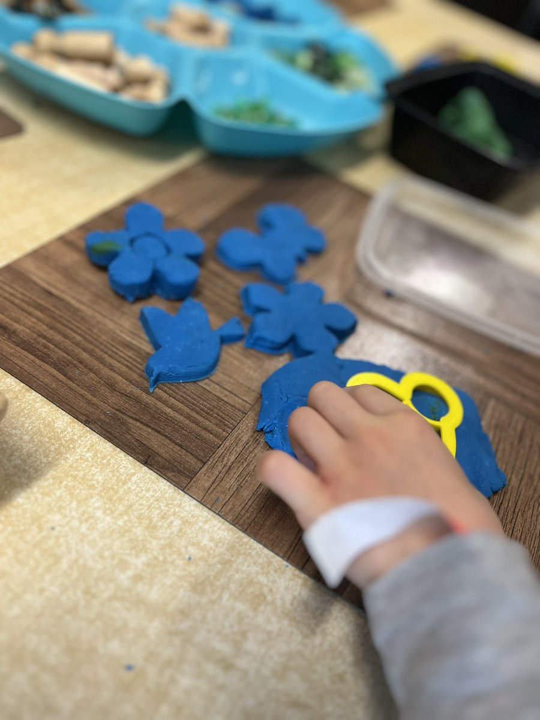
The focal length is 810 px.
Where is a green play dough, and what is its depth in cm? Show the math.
Location: (475, 122)
Edge pixels: (451, 99), (510, 156)
Apparent span = √((510 - 451)² + (156 - 99)²) = 82 px
Real span ≈ 6.4 cm
Depth = focal length · real span / apparent span = 810 · 6.4 / 82 = 63.2 cm
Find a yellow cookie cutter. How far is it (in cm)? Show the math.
Location: (423, 385)
Edge pixels: (360, 372), (461, 421)
Apparent span = √((461 - 360)² + (421 - 372)²) = 112 px
Real span ≈ 5.8 cm
Depth = focal length · real span / apparent span = 810 · 5.8 / 112 = 41.9 cm
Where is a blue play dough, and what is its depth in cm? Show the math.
Location: (339, 372)
Edge pixels: (266, 381), (492, 447)
Apparent span = √((492 - 266)² + (447 - 381)²) = 235 px
Real span ≈ 12.2 cm
Depth = focal length · real span / apparent span = 810 · 12.2 / 235 = 42.1 cm
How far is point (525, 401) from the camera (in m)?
0.461
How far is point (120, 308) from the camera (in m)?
0.439
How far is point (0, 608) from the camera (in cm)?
33.2
